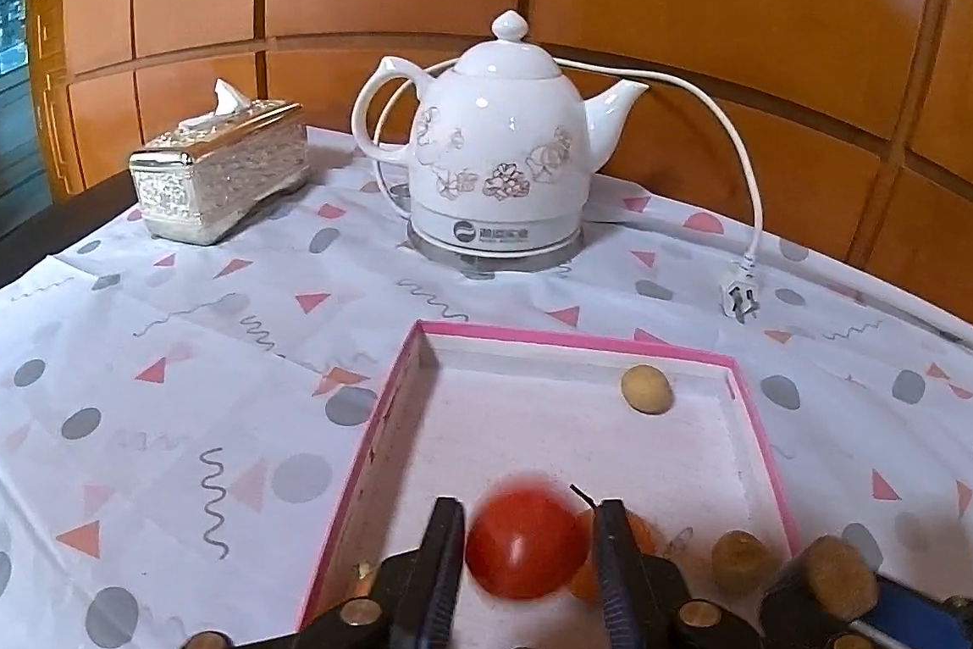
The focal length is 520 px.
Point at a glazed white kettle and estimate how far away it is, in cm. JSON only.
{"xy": [504, 150], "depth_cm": 34.1}
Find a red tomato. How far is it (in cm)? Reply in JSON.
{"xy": [527, 544], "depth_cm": 10.5}
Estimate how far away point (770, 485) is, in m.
0.222
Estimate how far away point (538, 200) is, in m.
0.370
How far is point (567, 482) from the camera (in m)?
0.245
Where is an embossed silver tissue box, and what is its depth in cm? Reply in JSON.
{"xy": [212, 169], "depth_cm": 38.1}
